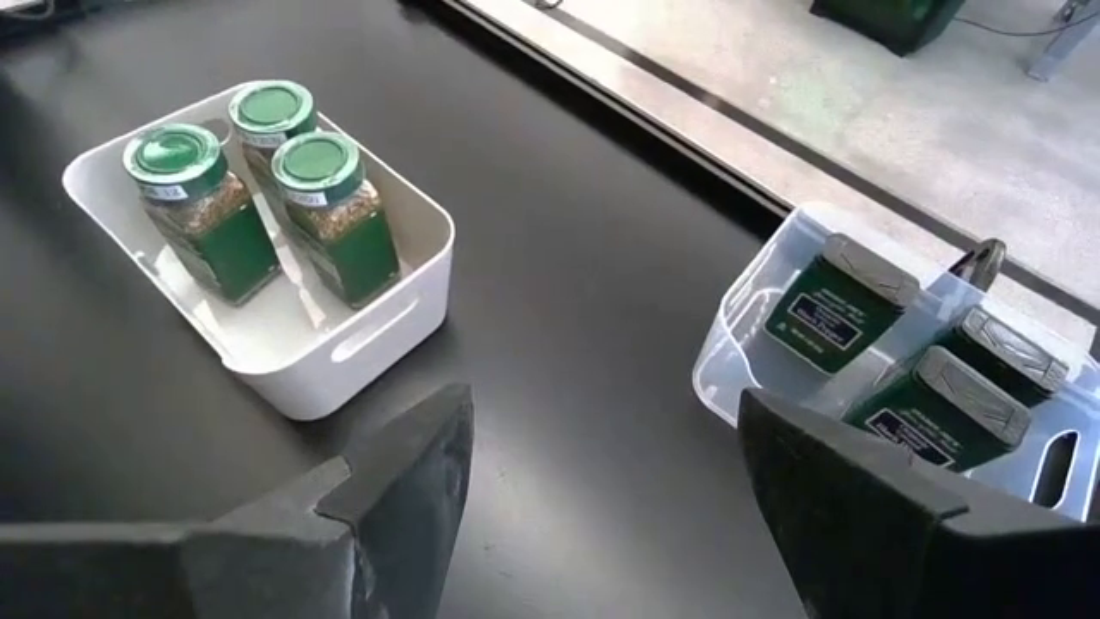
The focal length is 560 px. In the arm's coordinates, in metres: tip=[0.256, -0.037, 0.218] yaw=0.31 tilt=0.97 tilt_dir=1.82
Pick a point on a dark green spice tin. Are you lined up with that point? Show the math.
Dark green spice tin: pixel (849, 294)
Spot straight below the gripper: (536, 591)
Error right in the picture ≈ 0.176 m
Error up in the picture ≈ 0.149 m
Picture right, in the arm's axes = (cos(yaw), sin(yaw)) = (cos(0.31), sin(0.31)) = (0.952, 0.305)
Picture up, in the arm's axes = (-sin(yaw), cos(yaw)) = (-0.305, 0.952)
Move = error right × picture right + error up × picture up = 0.176 × (0.952, 0.305) + 0.149 × (-0.305, 0.952) = (0.122, 0.196) m
New position = tip + move = (0.256, -0.037) + (0.122, 0.196) = (0.378, 0.159) m
Length of the move = √(0.122² + 0.196²) = 0.231 m
Lined up (within 0.02 m)? 0.231 ≥ 0.02, so no
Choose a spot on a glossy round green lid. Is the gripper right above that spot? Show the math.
Glossy round green lid: pixel (315, 164)
Spot straight below the gripper: (536, 591)
Error right in the picture ≈ -0.128 m
Error up in the picture ≈ 0.183 m
Picture right, in the arm's axes = (cos(yaw), sin(yaw)) = (cos(0.31), sin(0.31)) = (0.952, 0.305)
Picture up, in the arm's axes = (-sin(yaw), cos(yaw)) = (-0.305, 0.952)
Move = error right × picture right + error up × picture up = -0.128 × (0.952, 0.305) + 0.183 × (-0.305, 0.952) = (-0.178, 0.135) m
New position = tip + move = (0.256, -0.037) + (-0.178, 0.135) = (0.078, 0.098) m
Length of the move = √((-0.178)² + 0.135²) = 0.223 m
Lined up (within 0.02 m)? 0.223 ≥ 0.02, so no
